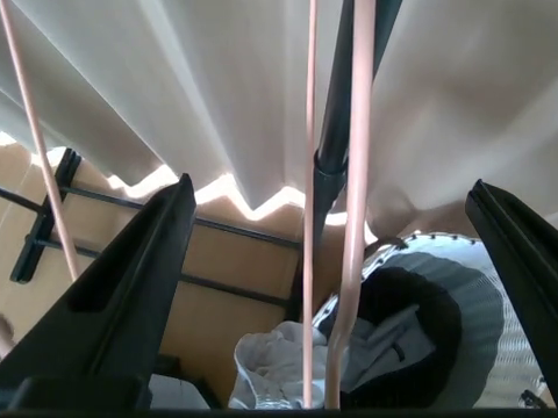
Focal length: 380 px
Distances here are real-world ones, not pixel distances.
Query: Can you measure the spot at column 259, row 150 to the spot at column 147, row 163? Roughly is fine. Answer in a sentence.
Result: The distance from the spot at column 259, row 150 to the spot at column 147, row 163 is 0.44 m.
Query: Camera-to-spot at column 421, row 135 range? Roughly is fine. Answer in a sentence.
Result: Measured from the camera, the spot at column 421, row 135 is 0.53 m away.
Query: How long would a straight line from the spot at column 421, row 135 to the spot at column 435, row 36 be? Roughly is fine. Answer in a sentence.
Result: The distance of the spot at column 421, row 135 from the spot at column 435, row 36 is about 0.19 m.
